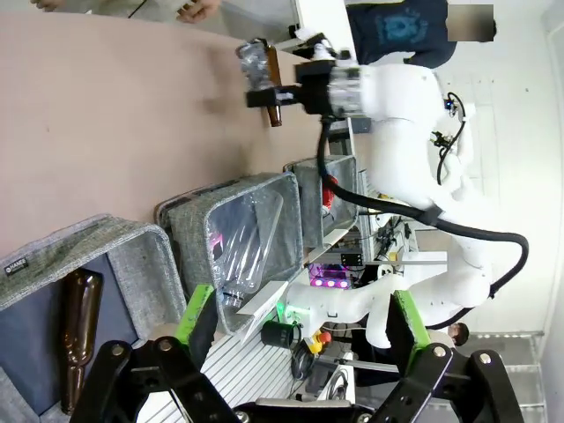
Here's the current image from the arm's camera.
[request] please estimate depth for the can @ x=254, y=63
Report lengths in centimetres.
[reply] 52.9 cm
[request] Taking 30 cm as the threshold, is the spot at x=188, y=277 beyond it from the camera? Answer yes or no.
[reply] yes
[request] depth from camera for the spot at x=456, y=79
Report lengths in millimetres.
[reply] 2494 mm
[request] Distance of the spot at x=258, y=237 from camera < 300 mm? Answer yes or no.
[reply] no
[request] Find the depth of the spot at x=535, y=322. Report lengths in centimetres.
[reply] 259.7 cm
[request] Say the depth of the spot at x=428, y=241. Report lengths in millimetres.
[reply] 2496 mm
